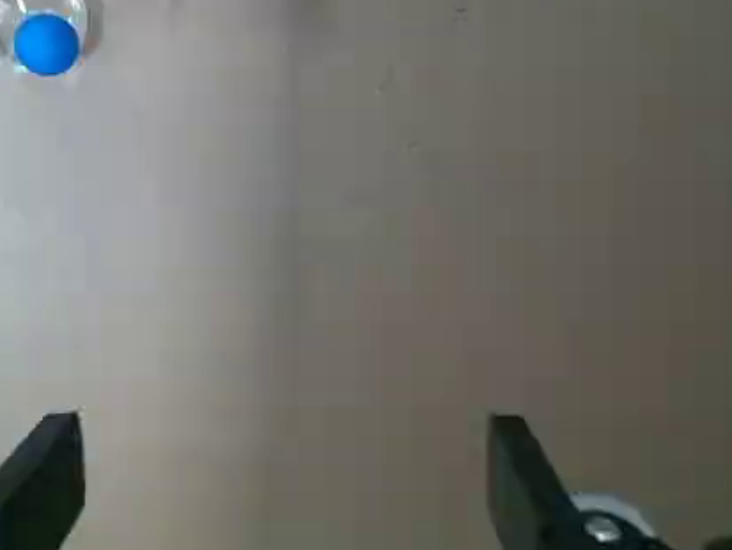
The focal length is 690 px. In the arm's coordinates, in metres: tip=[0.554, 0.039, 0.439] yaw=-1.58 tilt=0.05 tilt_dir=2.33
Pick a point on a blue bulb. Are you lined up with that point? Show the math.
Blue bulb: at (48, 47)
Going straight down, the gripper lands at: (339, 168)
Error right in the picture ≈ -0.185 m
Error up in the picture ≈ 0.099 m
Picture right, in the arm's axes = (cos(yaw), sin(yaw)) = (cos(-1.58), sin(-1.58)) = (-0.009, -1.000)
Picture up, in the arm's axes = (-sin(yaw), cos(yaw)) = (1.000, -0.009)
Move = error right × picture right + error up × picture up = -0.185 × (-0.009, -1.000) + 0.099 × (1.000, -0.009) = (0.101, 0.184) m
Goal = tip + move = (0.554, 0.039) + (0.101, 0.184) = (0.655, 0.223) m
Length of the move = √(0.101² + 0.184²) = 0.210 m
Lined up (within 0.02 m)? 0.210 ≥ 0.02, so no
